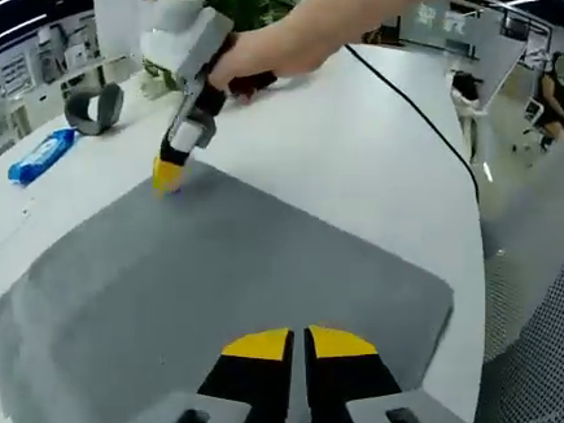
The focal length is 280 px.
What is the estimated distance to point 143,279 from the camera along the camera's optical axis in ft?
0.702

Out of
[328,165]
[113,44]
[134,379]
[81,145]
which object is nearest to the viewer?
[134,379]

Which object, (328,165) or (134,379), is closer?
(134,379)

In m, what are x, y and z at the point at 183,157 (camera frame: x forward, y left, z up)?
(0.248, 0.095, 0.051)

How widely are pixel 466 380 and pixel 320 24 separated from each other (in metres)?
0.292

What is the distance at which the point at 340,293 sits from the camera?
0.201m

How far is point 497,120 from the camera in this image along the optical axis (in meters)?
2.510

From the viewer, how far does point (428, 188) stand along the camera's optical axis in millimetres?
299

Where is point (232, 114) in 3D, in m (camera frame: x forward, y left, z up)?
(0.486, 0.095, 0.179)

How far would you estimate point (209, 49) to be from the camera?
191mm

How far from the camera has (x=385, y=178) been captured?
1.035ft

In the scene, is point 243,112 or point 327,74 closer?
point 243,112

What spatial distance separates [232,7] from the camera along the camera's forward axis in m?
0.451

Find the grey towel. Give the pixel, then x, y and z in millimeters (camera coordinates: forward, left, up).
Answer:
(215, 277), at (217, 55, -54)

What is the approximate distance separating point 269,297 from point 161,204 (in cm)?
17.2

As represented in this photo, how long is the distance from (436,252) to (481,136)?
34.74 inches

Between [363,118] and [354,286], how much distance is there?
348 millimetres

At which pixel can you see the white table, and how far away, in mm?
(332, 134), 409 mm

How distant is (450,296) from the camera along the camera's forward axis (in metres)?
0.188
